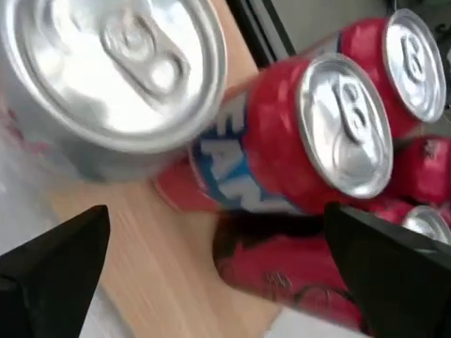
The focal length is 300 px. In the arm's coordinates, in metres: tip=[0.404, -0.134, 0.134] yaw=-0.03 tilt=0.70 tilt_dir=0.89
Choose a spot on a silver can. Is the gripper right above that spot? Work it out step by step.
Silver can: pixel (109, 79)
Spot straight below the gripper: (133, 220)
Gap right in the picture ≈ -0.039 m
Gap up in the picture ≈ 0.049 m
Picture right, in the arm's axes = (cos(yaw), sin(yaw)) = (cos(-0.03), sin(-0.03)) = (1.000, -0.030)
Picture up, in the arm's axes = (-sin(yaw), cos(yaw)) = (0.030, 1.000)
Move = gap right * picture right + gap up * picture up = -0.039 * (1.000, -0.030) + 0.049 * (0.030, 1.000) = (-0.038, 0.050) m
New position = tip + move = (0.404, -0.134) + (-0.038, 0.050) = (0.366, -0.084) m
Distance to move = sqrt((-0.038)^2 + 0.050^2) = 0.063 m
Lined up (within 0.02 m)? 0.063 >= 0.02, so no
